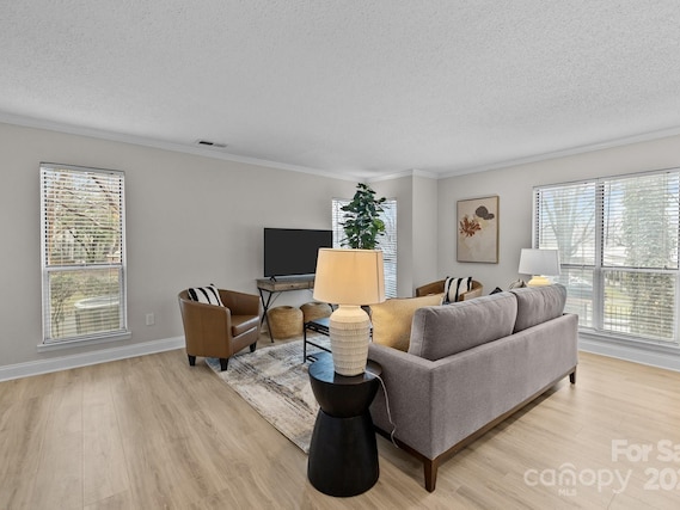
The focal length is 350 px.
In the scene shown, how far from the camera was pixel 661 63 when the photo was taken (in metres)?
2.17

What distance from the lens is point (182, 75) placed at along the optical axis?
2.47 m

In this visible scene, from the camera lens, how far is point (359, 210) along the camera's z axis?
17.7 feet

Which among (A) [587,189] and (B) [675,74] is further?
(A) [587,189]

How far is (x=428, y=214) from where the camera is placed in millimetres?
5668

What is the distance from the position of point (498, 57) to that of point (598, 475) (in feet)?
8.32

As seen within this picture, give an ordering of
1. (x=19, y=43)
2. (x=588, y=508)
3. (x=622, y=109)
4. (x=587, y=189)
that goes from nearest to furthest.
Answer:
(x=588, y=508), (x=19, y=43), (x=622, y=109), (x=587, y=189)

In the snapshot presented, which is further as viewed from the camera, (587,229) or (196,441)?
(587,229)

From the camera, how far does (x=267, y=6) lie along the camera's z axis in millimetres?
1744

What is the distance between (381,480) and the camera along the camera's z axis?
190 cm

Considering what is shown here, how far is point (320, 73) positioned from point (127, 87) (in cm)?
150

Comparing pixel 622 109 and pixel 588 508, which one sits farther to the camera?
pixel 622 109

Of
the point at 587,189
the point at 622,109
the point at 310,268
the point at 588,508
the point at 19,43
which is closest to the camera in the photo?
the point at 588,508

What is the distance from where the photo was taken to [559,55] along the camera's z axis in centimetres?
211

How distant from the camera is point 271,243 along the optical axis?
15.8 feet

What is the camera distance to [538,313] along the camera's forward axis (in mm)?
2677

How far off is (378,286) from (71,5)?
209cm

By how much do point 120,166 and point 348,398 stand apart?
144 inches

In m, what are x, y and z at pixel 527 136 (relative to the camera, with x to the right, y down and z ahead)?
(2.04, -1.28, 3.69)

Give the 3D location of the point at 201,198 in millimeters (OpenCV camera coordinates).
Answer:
(-1730, -703, 4416)

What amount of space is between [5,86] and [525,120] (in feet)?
14.1

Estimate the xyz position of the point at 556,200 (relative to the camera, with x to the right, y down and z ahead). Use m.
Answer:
(2.75, -0.70, 4.29)

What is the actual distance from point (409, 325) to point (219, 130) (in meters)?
2.82
